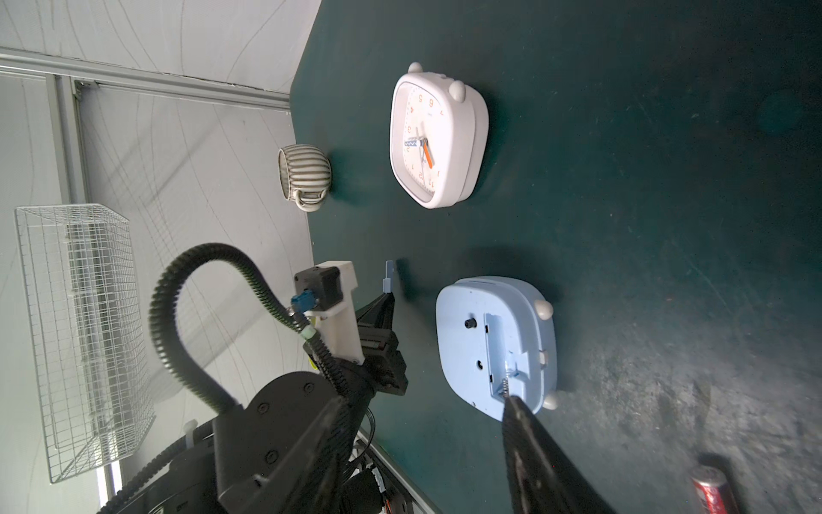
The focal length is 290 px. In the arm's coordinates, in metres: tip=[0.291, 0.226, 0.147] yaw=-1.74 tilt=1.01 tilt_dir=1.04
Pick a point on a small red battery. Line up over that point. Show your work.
Small red battery: pixel (713, 488)
Going straight down, the gripper lands at: (611, 323)
Offset right in the picture ≈ 0.051 m
Offset up in the picture ≈ -0.057 m
Picture right, in the arm's axes = (cos(yaw), sin(yaw)) = (cos(-1.74), sin(-1.74)) = (-0.168, -0.986)
Picture up, in the arm's axes = (-sin(yaw), cos(yaw)) = (0.986, -0.168)
Move = offset right × picture right + offset up × picture up = 0.051 × (-0.168, -0.986) + (-0.057) × (0.986, -0.168) = (-0.065, -0.041) m
Goal = tip + move = (0.291, 0.226) + (-0.065, -0.041) = (0.226, 0.185) m
Distance to move = √((-0.065)² + (-0.041)²) = 0.077 m
Already lined up (within 0.02 m)? 0.077 ≥ 0.02, so no
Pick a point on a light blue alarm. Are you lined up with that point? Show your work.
Light blue alarm: pixel (496, 345)
Going straight down, the gripper lands at: (611, 323)
Offset right in the picture ≈ -0.055 m
Offset up in the picture ≈ -0.027 m
Picture right, in the arm's axes = (cos(yaw), sin(yaw)) = (cos(-1.74), sin(-1.74)) = (-0.168, -0.986)
Picture up, in the arm's axes = (-sin(yaw), cos(yaw)) = (0.986, -0.168)
Move = offset right × picture right + offset up × picture up = -0.055 × (-0.168, -0.986) + (-0.027) × (0.986, -0.168) = (-0.017, 0.059) m
Goal = tip + move = (0.291, 0.226) + (-0.017, 0.059) = (0.274, 0.285) m
Distance to move = √((-0.017)² + 0.059²) = 0.061 m
Lined up (within 0.02 m)? 0.061 ≥ 0.02, so no
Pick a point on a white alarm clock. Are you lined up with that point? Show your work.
White alarm clock: pixel (439, 134)
Going straight down, the gripper lands at: (611, 323)
Offset right in the picture ≈ -0.106 m
Offset up in the picture ≈ 0.112 m
Picture right, in the arm's axes = (cos(yaw), sin(yaw)) = (cos(-1.74), sin(-1.74)) = (-0.168, -0.986)
Picture up, in the arm's axes = (-sin(yaw), cos(yaw)) = (0.986, -0.168)
Move = offset right × picture right + offset up × picture up = -0.106 × (-0.168, -0.986) + 0.112 × (0.986, -0.168) = (0.128, 0.086) m
Goal = tip + move = (0.291, 0.226) + (0.128, 0.086) = (0.419, 0.312) m
Distance to move = √(0.128² + 0.086²) = 0.154 m
Lined up (within 0.02 m)? 0.154 ≥ 0.02, so no
